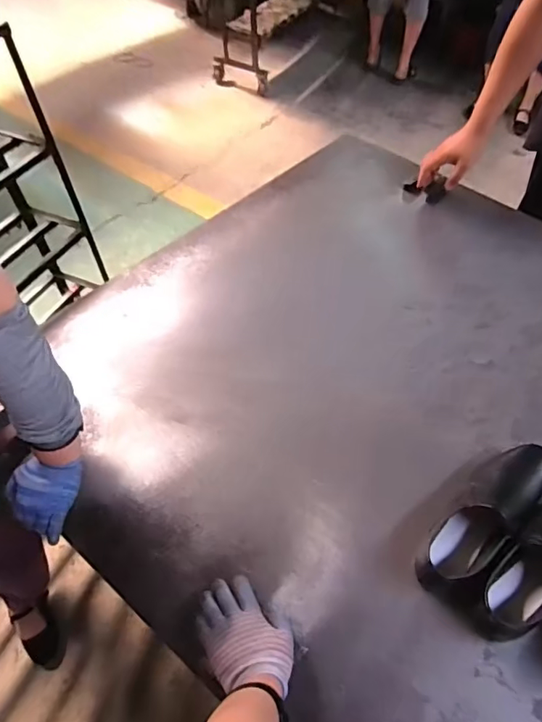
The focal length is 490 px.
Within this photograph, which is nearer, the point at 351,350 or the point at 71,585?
the point at 351,350

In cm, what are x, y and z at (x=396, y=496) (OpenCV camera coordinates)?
(19.9, 21.5, 73.5)

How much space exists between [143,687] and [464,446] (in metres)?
1.079

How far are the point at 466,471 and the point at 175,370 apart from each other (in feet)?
1.740

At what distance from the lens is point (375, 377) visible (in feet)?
2.911

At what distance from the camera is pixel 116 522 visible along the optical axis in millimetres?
734

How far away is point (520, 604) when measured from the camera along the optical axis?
62.4 centimetres

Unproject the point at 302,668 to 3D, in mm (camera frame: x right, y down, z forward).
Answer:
(42, 409, 596)

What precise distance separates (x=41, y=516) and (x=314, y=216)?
868 millimetres

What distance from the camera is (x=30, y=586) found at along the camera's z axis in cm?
128.5

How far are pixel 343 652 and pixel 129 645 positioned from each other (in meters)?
0.904

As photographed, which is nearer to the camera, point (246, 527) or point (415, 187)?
point (246, 527)

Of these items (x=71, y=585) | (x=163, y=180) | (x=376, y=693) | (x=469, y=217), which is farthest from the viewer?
(x=163, y=180)

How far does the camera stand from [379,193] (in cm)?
124.5

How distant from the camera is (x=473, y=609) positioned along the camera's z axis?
0.591 meters

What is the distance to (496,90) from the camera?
3.489ft

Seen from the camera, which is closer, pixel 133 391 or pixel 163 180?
pixel 133 391

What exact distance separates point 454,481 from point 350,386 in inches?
9.69

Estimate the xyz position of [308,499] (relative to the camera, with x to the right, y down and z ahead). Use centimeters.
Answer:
(6.1, 22.0, 74.5)

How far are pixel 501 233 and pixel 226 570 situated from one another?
987 millimetres

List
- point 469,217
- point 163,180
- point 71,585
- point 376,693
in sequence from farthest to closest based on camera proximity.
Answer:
1. point 163,180
2. point 71,585
3. point 469,217
4. point 376,693

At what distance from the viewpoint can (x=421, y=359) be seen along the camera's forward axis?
917mm

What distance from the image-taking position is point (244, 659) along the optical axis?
21.82 inches
